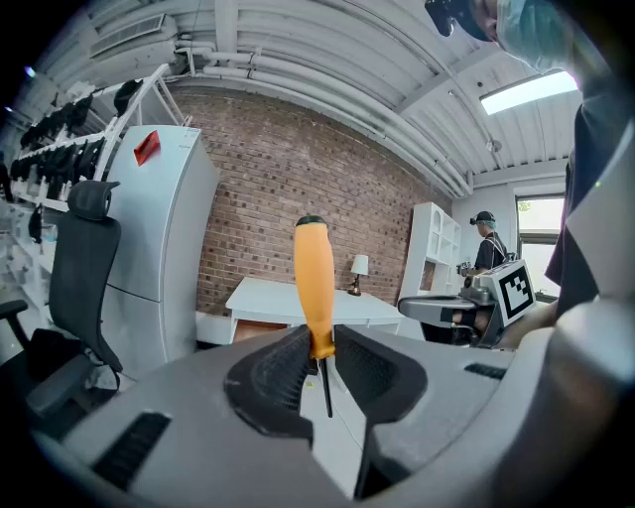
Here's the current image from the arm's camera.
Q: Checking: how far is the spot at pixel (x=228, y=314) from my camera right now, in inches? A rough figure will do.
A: 45 inches.
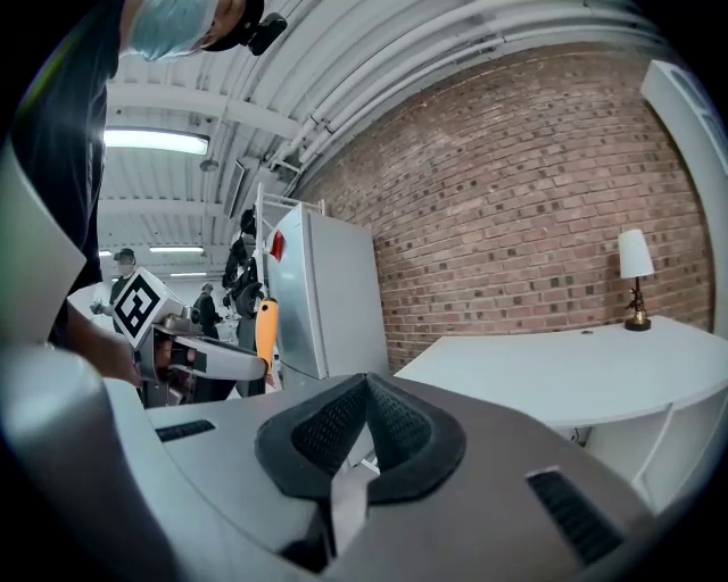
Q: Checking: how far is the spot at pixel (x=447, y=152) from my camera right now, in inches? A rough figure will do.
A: 33 inches.
